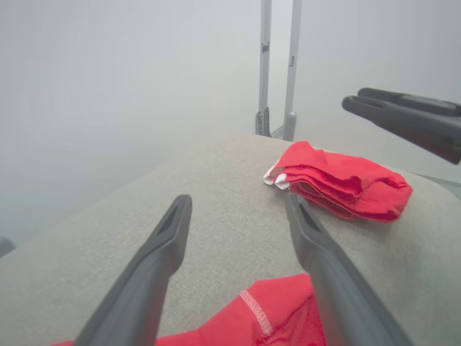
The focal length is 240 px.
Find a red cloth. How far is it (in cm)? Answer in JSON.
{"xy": [342, 181], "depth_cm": 26.9}
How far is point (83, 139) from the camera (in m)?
0.544
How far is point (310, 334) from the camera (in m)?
0.177
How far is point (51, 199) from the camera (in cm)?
53.0
